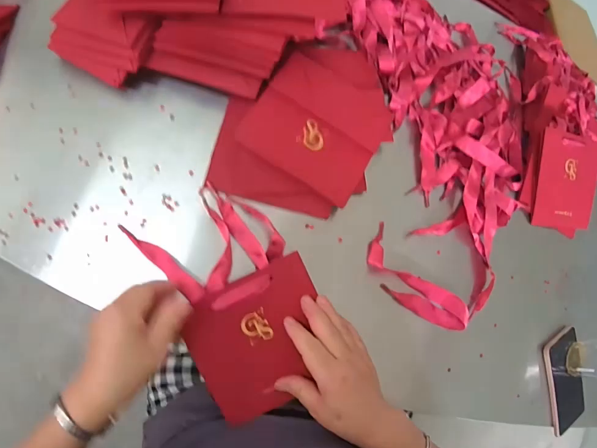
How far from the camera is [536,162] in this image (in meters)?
0.459

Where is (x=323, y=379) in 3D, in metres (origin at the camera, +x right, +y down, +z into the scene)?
(0.027, 0.142, 0.322)

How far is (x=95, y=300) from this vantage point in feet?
1.143

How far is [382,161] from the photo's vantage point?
45.7cm

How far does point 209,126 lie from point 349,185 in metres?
0.171

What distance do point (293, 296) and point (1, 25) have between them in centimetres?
57.6

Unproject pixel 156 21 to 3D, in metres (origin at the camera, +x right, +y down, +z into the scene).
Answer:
(-0.155, -0.230, 0.358)

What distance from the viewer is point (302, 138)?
398mm

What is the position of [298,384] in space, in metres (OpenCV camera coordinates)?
(0.004, 0.158, 0.347)

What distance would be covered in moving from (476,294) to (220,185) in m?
0.342

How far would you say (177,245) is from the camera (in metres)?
0.371

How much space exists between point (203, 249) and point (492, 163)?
372mm

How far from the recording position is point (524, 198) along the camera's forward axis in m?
0.476

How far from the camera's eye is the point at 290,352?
1.210 ft

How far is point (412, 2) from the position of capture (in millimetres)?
503

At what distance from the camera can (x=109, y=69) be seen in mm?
377

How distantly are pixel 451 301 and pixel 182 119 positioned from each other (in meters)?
0.382

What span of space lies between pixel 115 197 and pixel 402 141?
35.8 cm
